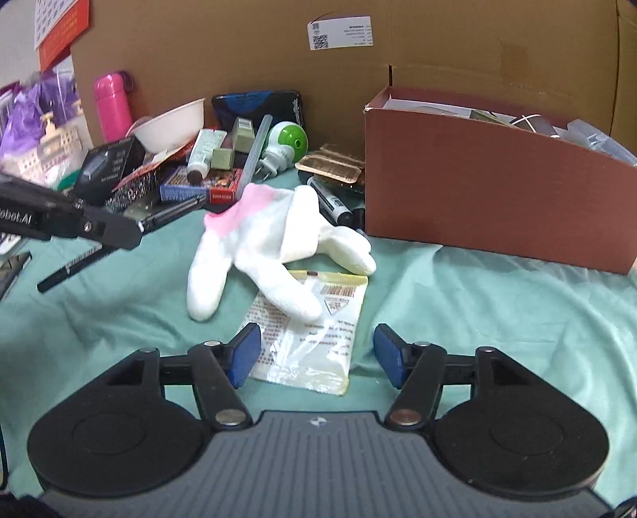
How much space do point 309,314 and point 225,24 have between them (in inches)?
16.23

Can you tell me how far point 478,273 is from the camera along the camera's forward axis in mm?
203

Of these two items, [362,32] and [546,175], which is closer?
[546,175]

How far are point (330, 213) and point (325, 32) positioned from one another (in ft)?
0.795

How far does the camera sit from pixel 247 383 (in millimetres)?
148

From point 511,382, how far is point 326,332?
10.7 centimetres

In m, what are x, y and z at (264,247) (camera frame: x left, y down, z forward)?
(0.038, -0.010, 0.196)

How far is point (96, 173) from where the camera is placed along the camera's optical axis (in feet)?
1.070

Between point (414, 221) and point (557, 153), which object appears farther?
point (414, 221)

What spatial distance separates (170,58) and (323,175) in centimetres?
36.2

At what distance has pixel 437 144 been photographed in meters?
0.181

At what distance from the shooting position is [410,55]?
0.927ft

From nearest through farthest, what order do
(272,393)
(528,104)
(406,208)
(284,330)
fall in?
(272,393) → (284,330) → (406,208) → (528,104)

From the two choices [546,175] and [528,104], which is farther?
[528,104]

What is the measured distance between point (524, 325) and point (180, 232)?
0.991 ft

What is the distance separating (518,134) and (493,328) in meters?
0.131

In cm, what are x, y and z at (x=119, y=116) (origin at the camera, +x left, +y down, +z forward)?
(36.9, -26.7, 40.1)

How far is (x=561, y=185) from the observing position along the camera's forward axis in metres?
0.161

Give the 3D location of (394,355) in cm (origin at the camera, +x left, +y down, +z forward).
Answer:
(-2.9, 3.6, 10.8)

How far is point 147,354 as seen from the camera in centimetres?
8.0

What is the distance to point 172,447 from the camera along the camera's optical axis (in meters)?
0.043

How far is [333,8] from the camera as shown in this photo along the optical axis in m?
0.263

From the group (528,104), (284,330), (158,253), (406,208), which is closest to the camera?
(284,330)
